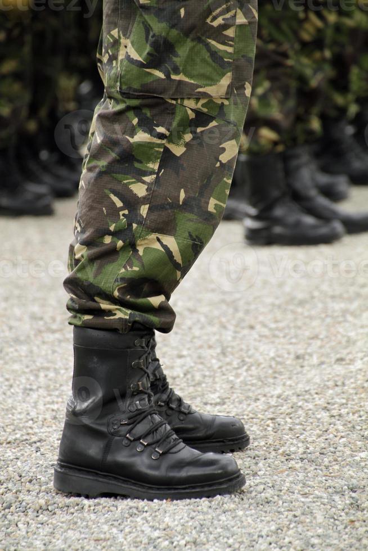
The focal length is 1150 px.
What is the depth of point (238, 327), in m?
2.706
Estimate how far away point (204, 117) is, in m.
1.735
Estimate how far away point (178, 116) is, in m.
1.711
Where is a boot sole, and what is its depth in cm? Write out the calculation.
Location: (136, 489)
Edge pixels: (53, 481), (242, 486)
Size in pixels = √((242 - 53)² + (486 - 481)²) = 189 px
Real size ≈ 29.1 cm
Depth = focal length · real size / size in pixels = 1150 · 29.1 / 189 = 177.1 cm
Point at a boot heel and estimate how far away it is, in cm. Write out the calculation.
Location: (78, 483)
Edge pixels: (53, 477), (111, 490)
Size in pixels = √((111 - 53)² + (490 - 477)²) = 59 px
Real size ≈ 9.1 cm
Depth = focal length · real size / size in pixels = 1150 · 9.1 / 59 = 177.4 cm
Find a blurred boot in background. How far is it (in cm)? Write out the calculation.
Location: (280, 209)
Edge pixels: (246, 165), (312, 244)
Size in pixels = √((312 - 246)² + (244 - 165)²) = 103 px
Real size ≈ 32.5 cm
Depth = focal length · real size / size in pixels = 1150 · 32.5 / 103 = 362.9 cm
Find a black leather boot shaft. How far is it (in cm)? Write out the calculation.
Location: (128, 429)
Edge pixels: (74, 329), (179, 498)
Size in pixels = √((179 - 74)² + (498 - 329)²) = 199 px
Real size ≈ 30.5 cm
Depth = focal length · real size / size in pixels = 1150 · 30.5 / 199 = 176.3 cm
